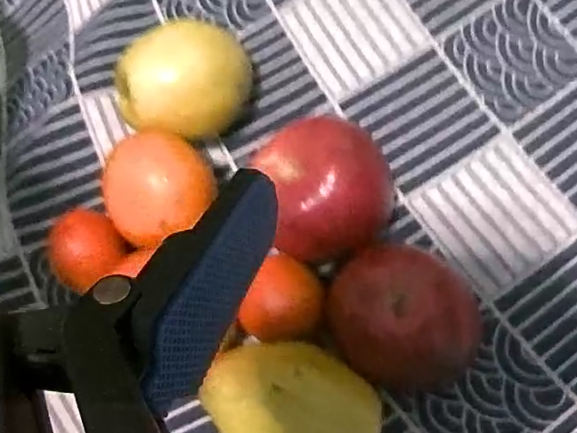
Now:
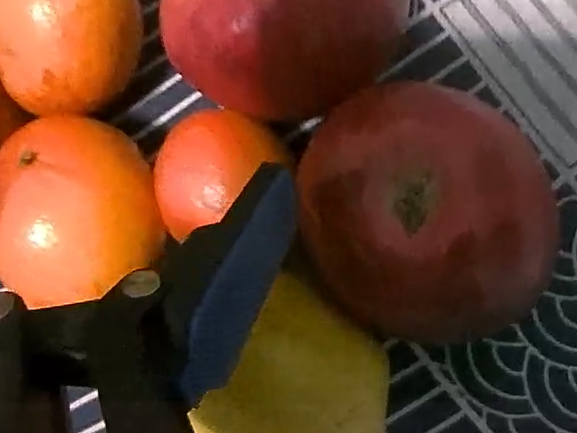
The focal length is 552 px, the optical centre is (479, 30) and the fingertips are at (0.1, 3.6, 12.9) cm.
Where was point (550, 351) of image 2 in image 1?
[480, 407]
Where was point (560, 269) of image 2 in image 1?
[484, 357]
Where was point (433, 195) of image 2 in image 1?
[410, 301]
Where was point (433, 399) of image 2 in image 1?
out of view
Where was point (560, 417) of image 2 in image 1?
out of view
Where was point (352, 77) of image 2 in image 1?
[361, 240]
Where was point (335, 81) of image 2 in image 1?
[351, 241]
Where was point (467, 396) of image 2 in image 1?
out of view
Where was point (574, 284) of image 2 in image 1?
[493, 367]
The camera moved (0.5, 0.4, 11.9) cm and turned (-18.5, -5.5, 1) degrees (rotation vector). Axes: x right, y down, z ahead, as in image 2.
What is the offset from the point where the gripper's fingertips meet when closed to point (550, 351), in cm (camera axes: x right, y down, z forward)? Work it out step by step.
In image 1: (480, 407)
Lens distortion: too large to triangulate
Depth by eye ≈ 15.1 cm
Right of the camera ≈ 2.2 cm
Down from the camera ≈ 10.1 cm
Offset = (right, down, depth) − fingertips = (2.2, 10.1, 15.1) − (0.1, 3.6, 12.9) = (2.1, 6.5, 2.2) cm
Between the fingers? no
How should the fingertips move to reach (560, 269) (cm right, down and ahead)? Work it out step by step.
In image 1: (484, 357)
Lens distortion: too large to triangulate
Depth by eye ≈ 16.3 cm
Right of the camera ≈ 2.6 cm
Down from the camera ≈ 7.6 cm
Offset = (right, down, depth) − fingertips = (2.6, 7.6, 16.3) − (0.1, 3.6, 12.9) = (2.5, 4.0, 3.4) cm
Between the fingers? no
